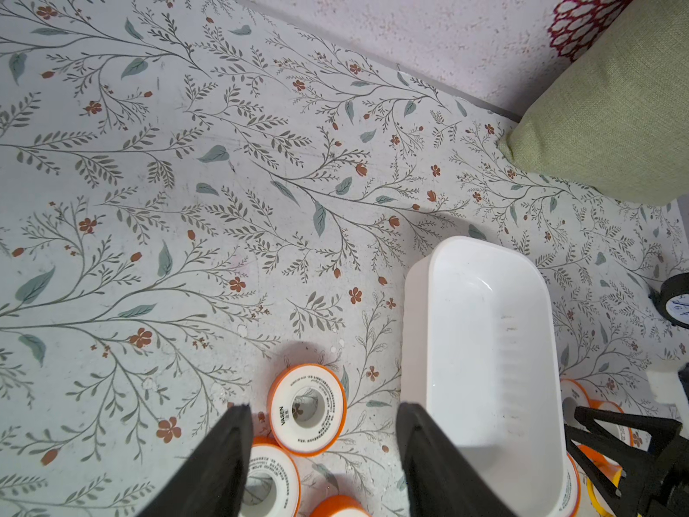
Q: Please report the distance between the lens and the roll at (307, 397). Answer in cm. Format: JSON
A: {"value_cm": 28.1}
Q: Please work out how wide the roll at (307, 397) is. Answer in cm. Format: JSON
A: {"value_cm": 7.1}
